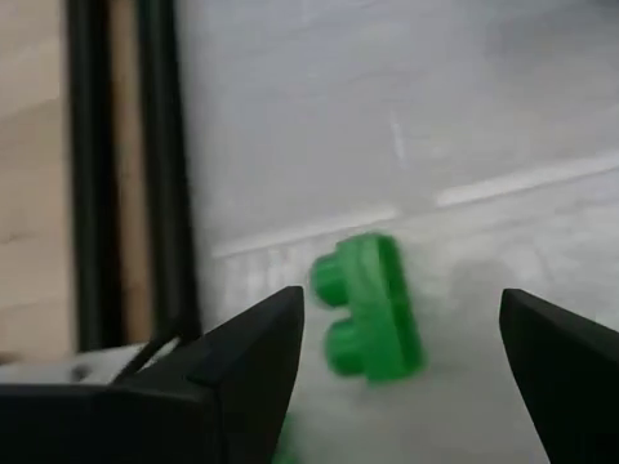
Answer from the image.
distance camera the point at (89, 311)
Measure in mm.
Approx. 280 mm.
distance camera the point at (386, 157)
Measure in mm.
Approx. 223 mm.
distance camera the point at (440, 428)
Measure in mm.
Approx. 195 mm.
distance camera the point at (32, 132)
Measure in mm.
Approx. 332 mm.
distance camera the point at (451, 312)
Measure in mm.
Approx. 200 mm.
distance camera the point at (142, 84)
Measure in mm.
Approx. 285 mm.
